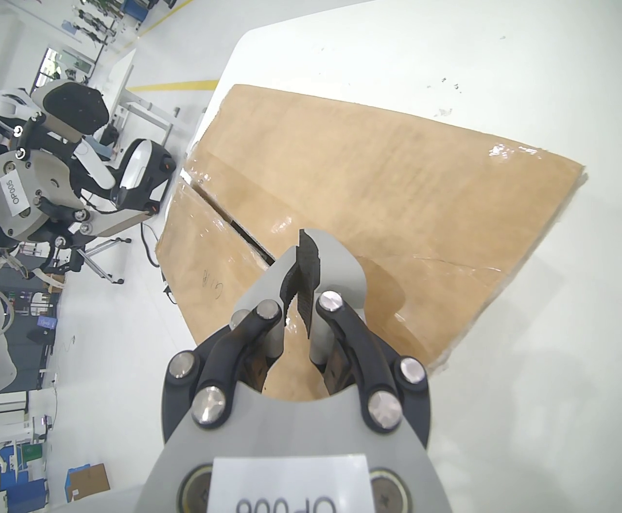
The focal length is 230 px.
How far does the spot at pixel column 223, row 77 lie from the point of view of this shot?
The spot at pixel column 223, row 77 sits about 63.7 cm away.

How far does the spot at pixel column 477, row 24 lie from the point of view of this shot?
The spot at pixel column 477, row 24 sits about 25.9 cm away.

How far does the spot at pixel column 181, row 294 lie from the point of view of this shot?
The spot at pixel column 181, row 294 sits about 23.6 cm away.

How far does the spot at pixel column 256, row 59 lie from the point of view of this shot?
The spot at pixel column 256, row 59 sits about 54.9 cm away.

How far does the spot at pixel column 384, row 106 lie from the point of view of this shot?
The spot at pixel column 384, row 106 sits about 32.4 cm away.

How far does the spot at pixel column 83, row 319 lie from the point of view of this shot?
The spot at pixel column 83, row 319 sits about 287.1 cm away.

